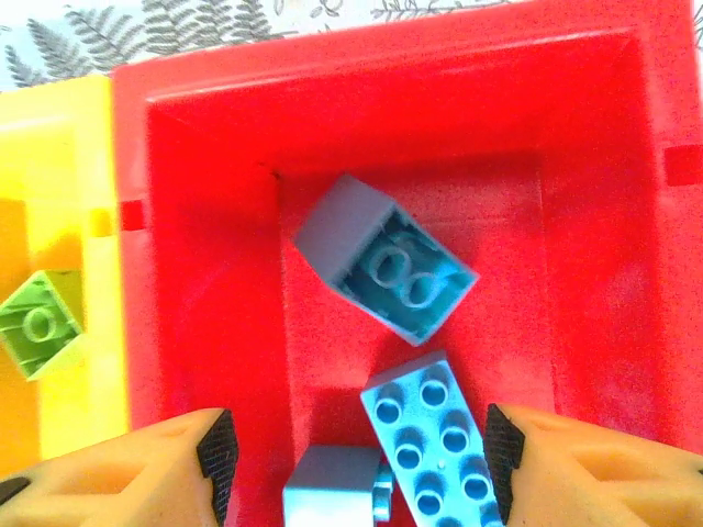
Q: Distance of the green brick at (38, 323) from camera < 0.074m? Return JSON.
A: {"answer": false}
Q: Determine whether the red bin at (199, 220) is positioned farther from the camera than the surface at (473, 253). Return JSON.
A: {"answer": false}
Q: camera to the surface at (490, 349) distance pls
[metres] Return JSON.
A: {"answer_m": 0.154}
